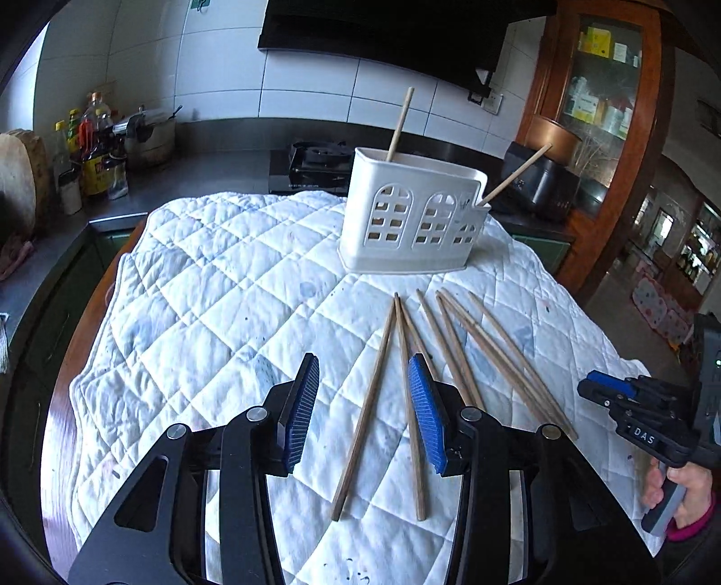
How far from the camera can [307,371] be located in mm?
102

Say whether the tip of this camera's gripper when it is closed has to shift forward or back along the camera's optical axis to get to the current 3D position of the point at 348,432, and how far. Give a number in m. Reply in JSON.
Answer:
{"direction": "forward", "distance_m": 0.060}

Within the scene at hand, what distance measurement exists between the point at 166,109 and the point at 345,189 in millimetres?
771

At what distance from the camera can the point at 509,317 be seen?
0.337 meters

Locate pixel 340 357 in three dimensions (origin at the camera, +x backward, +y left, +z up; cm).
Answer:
(-24.4, 2.1, -6.0)

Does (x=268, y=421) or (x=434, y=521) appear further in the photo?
(x=434, y=521)

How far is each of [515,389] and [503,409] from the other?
3.5 centimetres

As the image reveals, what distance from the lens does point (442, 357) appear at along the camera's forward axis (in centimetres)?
26.7

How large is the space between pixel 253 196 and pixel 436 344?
40.8 centimetres

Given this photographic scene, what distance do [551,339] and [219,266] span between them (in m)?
0.446

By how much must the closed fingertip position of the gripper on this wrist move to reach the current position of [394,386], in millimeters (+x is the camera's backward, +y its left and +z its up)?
(-100, -27, -48)

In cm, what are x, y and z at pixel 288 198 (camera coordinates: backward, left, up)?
(-49.5, 14.3, 17.6)

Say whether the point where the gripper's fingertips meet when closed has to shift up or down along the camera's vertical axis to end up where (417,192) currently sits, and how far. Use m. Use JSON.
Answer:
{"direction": "up", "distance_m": 0.143}

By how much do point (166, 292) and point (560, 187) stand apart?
44.62 inches

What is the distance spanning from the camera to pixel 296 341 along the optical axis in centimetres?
24.8

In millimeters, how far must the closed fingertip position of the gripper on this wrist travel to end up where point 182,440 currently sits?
89

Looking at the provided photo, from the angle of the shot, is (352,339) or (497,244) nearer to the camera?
(352,339)

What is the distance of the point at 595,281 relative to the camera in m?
0.938

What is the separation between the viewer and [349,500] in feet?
0.489

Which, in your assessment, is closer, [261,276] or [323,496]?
[323,496]

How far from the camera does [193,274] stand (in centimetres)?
28.6

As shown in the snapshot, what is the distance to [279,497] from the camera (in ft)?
0.462

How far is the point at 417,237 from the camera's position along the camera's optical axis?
333 mm

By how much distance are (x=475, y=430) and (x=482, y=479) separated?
1.8cm

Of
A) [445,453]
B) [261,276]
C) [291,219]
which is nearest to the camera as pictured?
[445,453]

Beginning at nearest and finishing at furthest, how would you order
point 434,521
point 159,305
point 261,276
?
1. point 434,521
2. point 159,305
3. point 261,276

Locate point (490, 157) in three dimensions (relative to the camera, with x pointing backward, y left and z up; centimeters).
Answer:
(-112.5, -61.0, 64.0)
